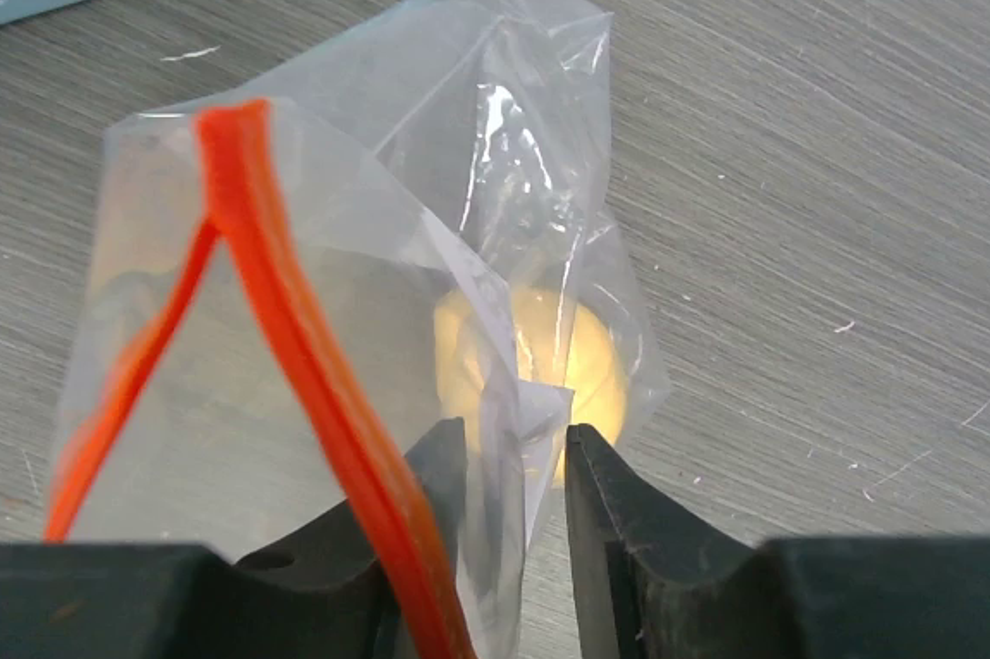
The red-orange zipper near x=384, y=527 within 0.029 m of the fingers' ends? no
